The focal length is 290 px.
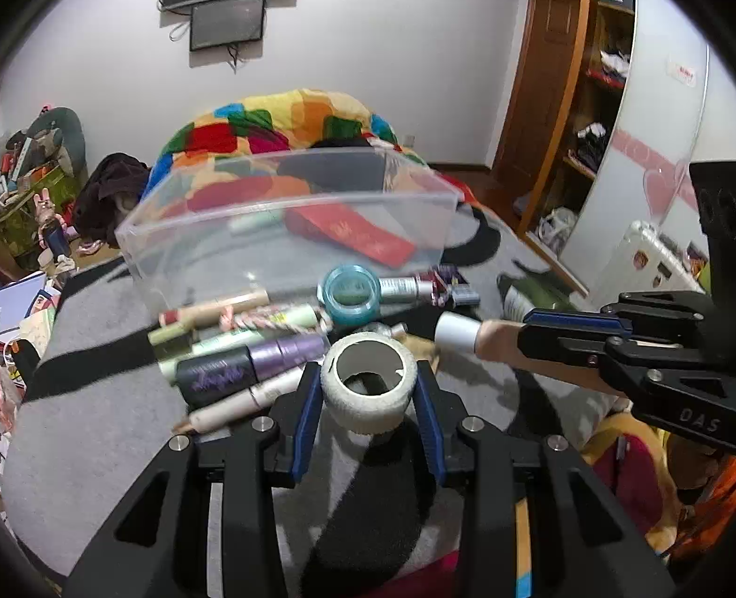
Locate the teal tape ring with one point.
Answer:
(351, 293)

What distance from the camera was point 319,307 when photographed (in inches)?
8.09

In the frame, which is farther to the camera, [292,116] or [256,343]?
[292,116]

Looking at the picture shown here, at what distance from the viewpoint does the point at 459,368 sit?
0.170 meters

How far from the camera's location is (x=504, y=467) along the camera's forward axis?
0.186ft

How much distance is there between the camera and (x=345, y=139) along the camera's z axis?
30.97 inches

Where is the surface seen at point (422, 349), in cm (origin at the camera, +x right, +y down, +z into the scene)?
(3.2, 3.0, 16.6)

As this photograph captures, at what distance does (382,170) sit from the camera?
1.074 ft

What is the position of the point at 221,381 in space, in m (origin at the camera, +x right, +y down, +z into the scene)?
(-0.074, 0.042, 0.129)

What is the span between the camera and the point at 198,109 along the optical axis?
3.778 ft

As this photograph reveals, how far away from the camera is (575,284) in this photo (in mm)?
1154

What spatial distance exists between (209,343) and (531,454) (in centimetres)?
16.8

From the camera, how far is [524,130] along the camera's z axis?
170.1 centimetres

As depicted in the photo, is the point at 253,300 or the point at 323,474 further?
the point at 253,300

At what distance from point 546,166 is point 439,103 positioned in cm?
104.8

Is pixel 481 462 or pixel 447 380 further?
pixel 447 380

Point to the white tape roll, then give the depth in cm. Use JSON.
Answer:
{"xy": [368, 382], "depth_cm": 15.9}

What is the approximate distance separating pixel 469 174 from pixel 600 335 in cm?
253.2

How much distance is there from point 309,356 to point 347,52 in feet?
6.086
